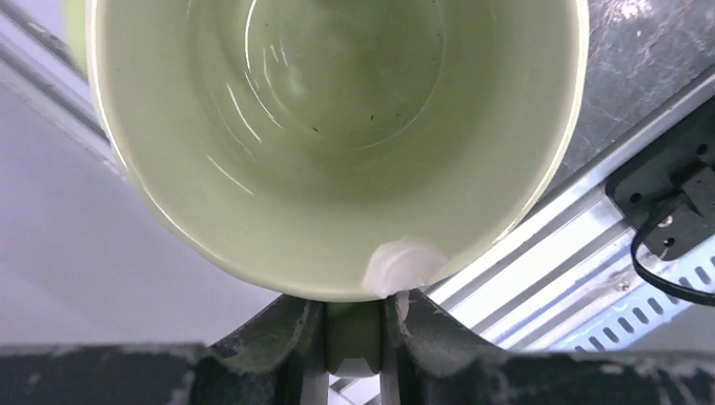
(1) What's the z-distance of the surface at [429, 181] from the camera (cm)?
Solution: Close to 11.5 centimeters.
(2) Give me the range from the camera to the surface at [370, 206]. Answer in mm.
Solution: Maybe 118 millimeters.
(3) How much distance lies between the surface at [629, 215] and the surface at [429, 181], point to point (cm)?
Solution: 20.0 centimeters or so.
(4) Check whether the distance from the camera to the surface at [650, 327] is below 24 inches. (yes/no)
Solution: Yes.
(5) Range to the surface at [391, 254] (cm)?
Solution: The camera is 10.2 centimeters from the surface at [391, 254].
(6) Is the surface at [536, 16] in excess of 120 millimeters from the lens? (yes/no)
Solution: No.
